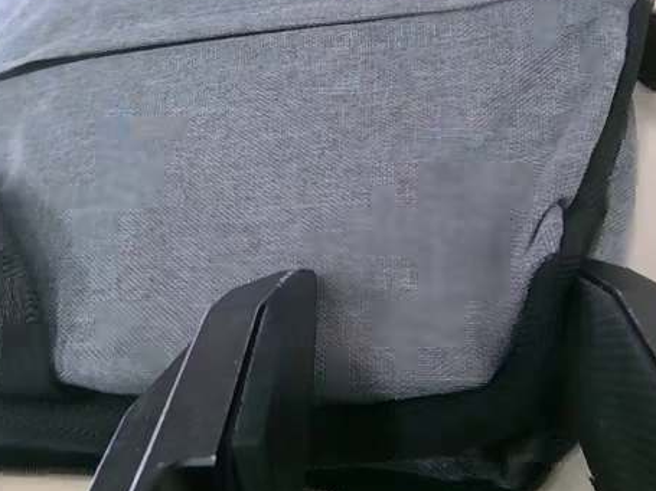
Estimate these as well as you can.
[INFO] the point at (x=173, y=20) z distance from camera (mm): 142
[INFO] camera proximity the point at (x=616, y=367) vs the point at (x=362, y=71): point at (x=616, y=367)
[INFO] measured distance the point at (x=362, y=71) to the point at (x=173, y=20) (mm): 57
